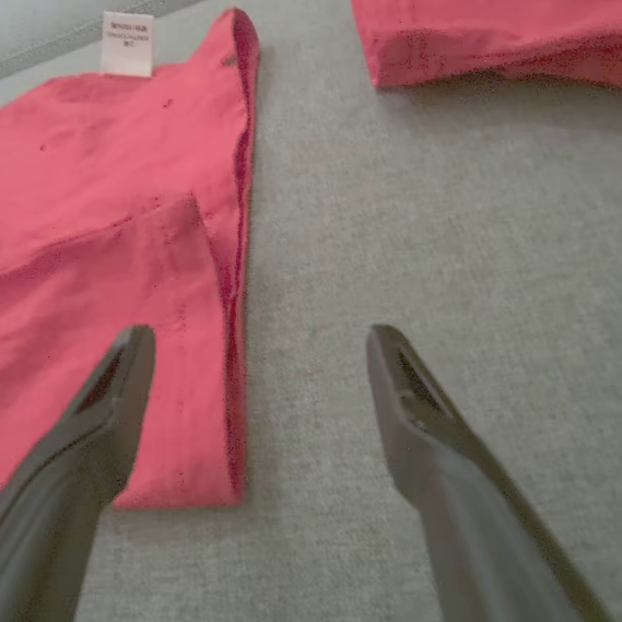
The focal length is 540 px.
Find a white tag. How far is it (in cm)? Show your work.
Position in the image: (129, 27)
Edges: (125, 74), (129, 13)
Apparent size = √((129 - 125)² + (74 - 13)²) = 61 px
Actual size ≈ 3.1 cm
Depth = focal length × actual size / apparent size = 540 × 3.1 / 61 = 27.4 cm
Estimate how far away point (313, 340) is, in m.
0.163
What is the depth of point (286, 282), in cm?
17.7
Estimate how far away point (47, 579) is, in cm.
6.6
